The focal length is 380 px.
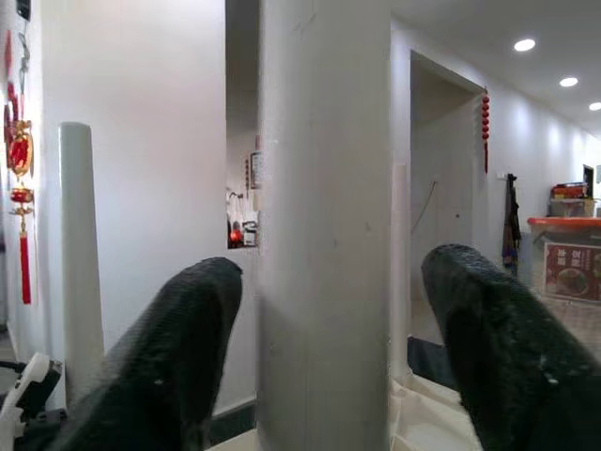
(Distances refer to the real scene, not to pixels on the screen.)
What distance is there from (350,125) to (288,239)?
0.028 meters

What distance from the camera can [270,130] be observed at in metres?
0.089

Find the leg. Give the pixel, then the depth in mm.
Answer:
(323, 225), 83 mm

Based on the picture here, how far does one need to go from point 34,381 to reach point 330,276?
16.57 inches

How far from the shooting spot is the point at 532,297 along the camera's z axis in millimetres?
69

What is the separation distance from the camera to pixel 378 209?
8.5cm

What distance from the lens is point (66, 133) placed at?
431mm

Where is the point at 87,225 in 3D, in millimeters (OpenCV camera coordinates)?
(-243, 5, 439)

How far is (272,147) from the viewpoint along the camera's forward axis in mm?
88

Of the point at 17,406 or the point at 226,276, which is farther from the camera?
the point at 17,406

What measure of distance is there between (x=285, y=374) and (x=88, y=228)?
42.7cm

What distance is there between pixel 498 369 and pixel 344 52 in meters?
0.069

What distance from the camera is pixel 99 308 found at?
0.440 m

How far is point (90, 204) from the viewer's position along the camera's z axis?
445 mm

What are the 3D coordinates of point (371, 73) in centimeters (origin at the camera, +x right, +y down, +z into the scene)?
(1.5, -3.2, 8.3)

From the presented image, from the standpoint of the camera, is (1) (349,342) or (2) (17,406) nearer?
(1) (349,342)

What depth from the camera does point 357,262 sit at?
0.271 ft
